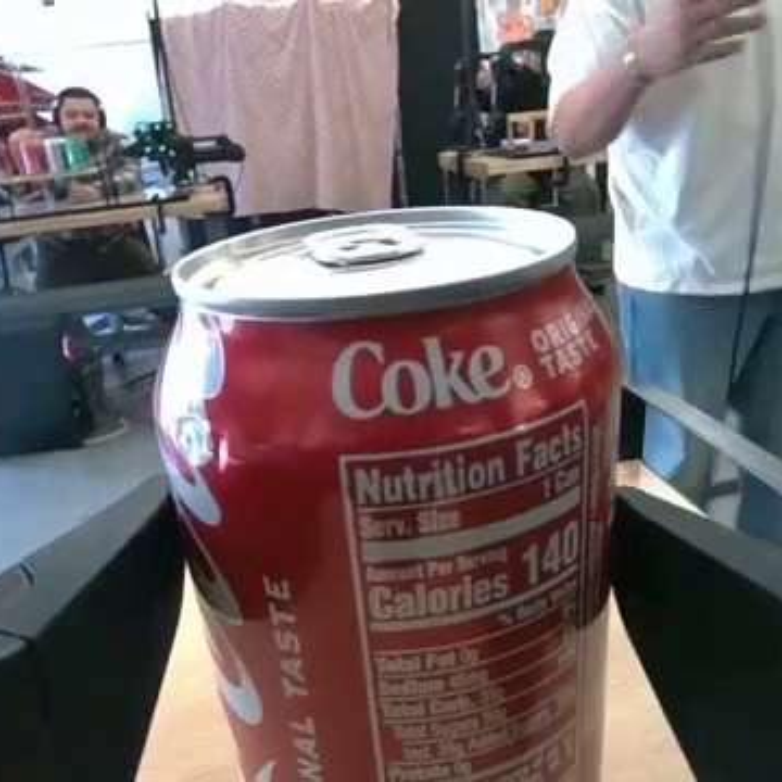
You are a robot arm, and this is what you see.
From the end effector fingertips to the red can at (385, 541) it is 3.3 cm.
